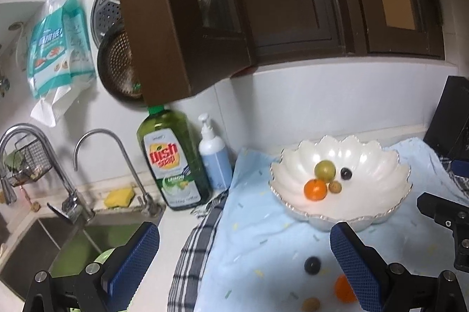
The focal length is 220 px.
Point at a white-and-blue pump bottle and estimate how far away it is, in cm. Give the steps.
Position in the image: (214, 158)
Edge pixels: (201, 115), (226, 189)
Size in pixels = √((226 - 201)² + (189 - 115)²) = 78 px
Actual size ≈ 17.7 cm
Depth = focal length × actual size / size in pixels = 220 × 17.7 / 78 = 49.9 cm
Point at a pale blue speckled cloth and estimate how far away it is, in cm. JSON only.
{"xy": [254, 240], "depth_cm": 35.4}
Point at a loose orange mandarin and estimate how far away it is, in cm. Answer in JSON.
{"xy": [343, 289], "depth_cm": 21.4}
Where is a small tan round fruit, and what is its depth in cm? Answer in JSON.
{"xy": [311, 305], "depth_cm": 22.0}
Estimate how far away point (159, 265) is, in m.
0.342
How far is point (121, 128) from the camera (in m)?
0.497
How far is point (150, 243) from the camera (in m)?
0.096
